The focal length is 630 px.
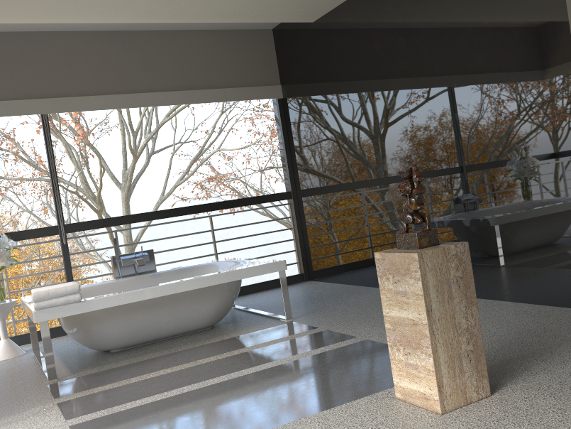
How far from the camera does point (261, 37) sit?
731 cm

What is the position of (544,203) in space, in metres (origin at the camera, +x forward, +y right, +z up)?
(4.21, 1.76, 0.07)

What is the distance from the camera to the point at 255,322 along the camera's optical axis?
5.39m

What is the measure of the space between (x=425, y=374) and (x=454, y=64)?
112 inches

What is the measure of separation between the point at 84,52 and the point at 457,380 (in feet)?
17.1

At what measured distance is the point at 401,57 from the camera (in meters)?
5.32

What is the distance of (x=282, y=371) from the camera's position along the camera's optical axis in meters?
3.74

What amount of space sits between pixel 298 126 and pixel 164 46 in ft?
5.57

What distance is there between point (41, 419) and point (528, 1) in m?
3.93

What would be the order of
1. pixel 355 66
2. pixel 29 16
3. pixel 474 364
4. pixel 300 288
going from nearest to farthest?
1. pixel 474 364
2. pixel 29 16
3. pixel 355 66
4. pixel 300 288

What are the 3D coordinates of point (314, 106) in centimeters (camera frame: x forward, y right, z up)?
(676, 31, 117)

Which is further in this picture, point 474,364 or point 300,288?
point 300,288

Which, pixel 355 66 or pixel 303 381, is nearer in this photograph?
pixel 303 381

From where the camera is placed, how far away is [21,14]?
5099 millimetres

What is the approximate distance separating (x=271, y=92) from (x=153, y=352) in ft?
11.8

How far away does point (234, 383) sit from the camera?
12.0 feet

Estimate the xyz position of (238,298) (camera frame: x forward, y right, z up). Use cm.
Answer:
(693, -51, -92)

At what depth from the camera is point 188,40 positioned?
692 centimetres

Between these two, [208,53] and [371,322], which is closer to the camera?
[371,322]

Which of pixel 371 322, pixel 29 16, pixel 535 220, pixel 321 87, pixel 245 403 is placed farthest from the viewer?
pixel 321 87

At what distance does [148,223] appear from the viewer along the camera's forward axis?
64.5 ft

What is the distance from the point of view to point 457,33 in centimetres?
469

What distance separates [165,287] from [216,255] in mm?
5461
